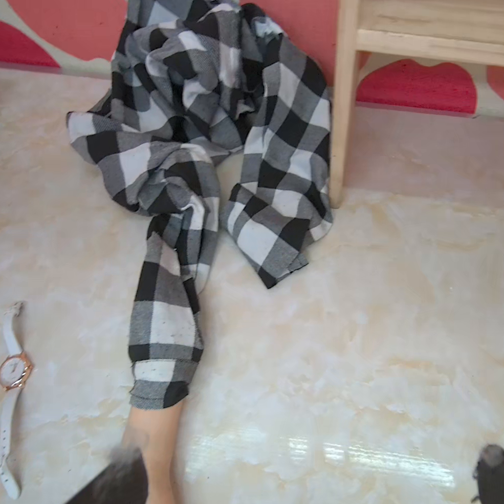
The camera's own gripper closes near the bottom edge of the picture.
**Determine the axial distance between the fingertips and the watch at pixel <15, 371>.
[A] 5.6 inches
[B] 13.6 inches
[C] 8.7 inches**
C

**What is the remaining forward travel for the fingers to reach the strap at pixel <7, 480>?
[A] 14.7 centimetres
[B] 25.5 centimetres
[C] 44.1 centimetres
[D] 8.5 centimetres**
A

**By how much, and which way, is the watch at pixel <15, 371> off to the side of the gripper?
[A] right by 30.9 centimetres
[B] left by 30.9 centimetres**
B

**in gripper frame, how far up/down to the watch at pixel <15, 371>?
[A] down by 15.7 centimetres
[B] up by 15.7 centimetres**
A

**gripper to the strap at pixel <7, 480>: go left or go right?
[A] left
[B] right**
A

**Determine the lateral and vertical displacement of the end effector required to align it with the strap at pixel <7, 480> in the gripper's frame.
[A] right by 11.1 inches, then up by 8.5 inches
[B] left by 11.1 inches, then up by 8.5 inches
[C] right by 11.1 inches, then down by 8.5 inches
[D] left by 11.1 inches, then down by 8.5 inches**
D

